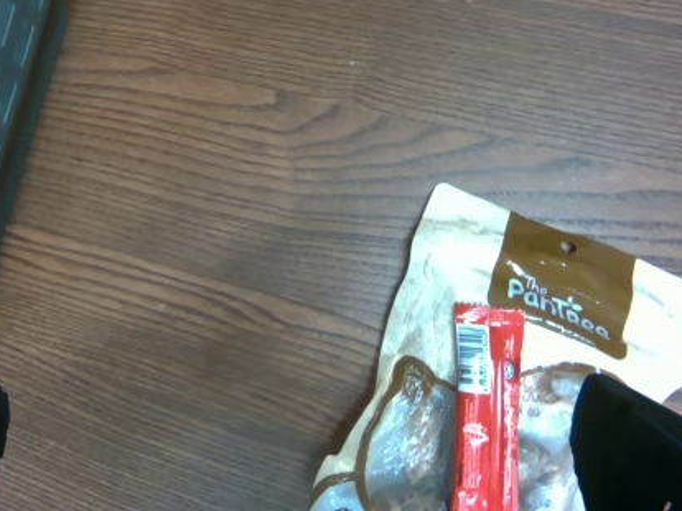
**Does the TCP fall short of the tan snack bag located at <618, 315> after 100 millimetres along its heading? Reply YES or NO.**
YES

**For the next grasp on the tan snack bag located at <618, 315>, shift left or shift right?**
right

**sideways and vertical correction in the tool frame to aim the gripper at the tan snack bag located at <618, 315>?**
right 171 millimetres, down 93 millimetres

